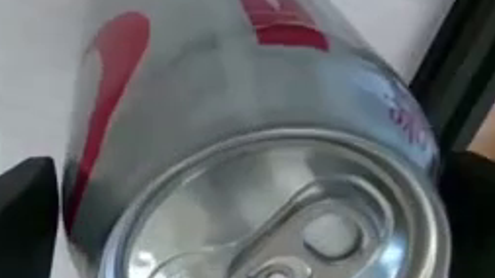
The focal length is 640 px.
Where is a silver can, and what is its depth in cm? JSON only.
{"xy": [247, 196], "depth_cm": 9.0}
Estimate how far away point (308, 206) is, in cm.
9.1
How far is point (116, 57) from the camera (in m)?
0.11
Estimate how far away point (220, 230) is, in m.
0.09
